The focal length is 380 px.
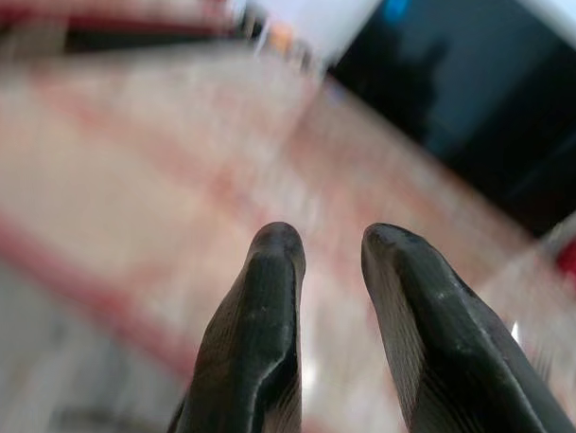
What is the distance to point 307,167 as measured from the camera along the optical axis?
0.512 meters

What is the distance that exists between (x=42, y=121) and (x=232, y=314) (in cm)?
29.2

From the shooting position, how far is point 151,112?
1.262 feet

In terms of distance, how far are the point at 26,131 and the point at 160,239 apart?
12.2cm

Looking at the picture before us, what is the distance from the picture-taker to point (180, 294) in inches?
9.37

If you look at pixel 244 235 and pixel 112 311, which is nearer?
pixel 112 311

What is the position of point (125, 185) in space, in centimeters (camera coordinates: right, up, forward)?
(-12.1, 2.4, 28.2)

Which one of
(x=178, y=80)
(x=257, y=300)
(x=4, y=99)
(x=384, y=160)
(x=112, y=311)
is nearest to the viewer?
(x=257, y=300)

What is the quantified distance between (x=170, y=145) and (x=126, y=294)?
17.8 cm

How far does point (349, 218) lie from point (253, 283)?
1.320ft

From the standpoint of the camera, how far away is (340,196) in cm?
49.9

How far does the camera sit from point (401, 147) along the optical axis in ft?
3.419

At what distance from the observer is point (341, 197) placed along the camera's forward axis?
0.497 meters

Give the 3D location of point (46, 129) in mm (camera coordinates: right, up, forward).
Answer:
(-178, 64, 278)

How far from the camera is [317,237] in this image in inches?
14.97

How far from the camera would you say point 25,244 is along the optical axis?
20.5 cm

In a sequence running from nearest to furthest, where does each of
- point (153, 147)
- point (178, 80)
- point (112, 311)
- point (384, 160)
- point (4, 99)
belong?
point (112, 311) < point (4, 99) < point (153, 147) < point (178, 80) < point (384, 160)

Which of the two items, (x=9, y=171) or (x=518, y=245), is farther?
(x=518, y=245)

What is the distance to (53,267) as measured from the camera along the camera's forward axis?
205 millimetres

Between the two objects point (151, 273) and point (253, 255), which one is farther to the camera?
point (151, 273)

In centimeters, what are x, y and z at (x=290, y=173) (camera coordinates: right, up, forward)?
(0.2, 5.3, 46.3)

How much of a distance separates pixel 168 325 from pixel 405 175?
2.249 feet

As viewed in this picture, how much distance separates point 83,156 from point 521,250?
947 mm
